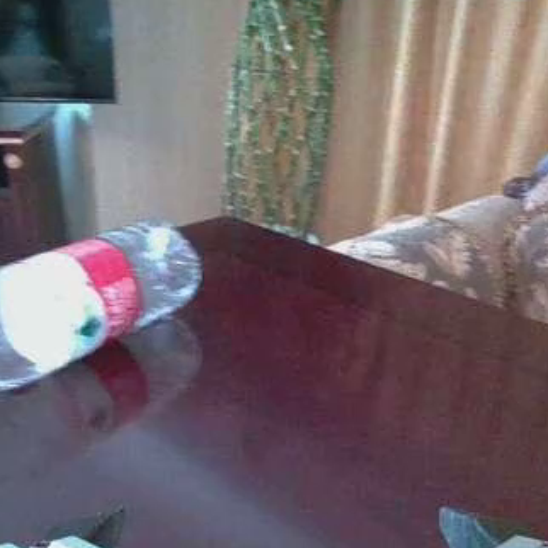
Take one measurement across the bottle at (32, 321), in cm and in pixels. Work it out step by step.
True size ≈ 6.1 cm
Opposite edges: (6, 266), (56, 369)
Size in the image = sqrt((56 - 6)^2 + (369 - 266)^2) = 114 px
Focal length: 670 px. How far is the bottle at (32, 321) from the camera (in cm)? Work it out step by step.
Depth = focal length * true size / size in the image = 670 * 6.1 / 114 = 35.9 cm
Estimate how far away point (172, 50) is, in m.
2.500
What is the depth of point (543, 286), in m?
1.305
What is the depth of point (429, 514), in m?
0.285
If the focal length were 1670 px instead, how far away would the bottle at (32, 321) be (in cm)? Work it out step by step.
Depth = focal length * true size / size in the image = 1670 * 6.1 / 114 = 89.4 cm
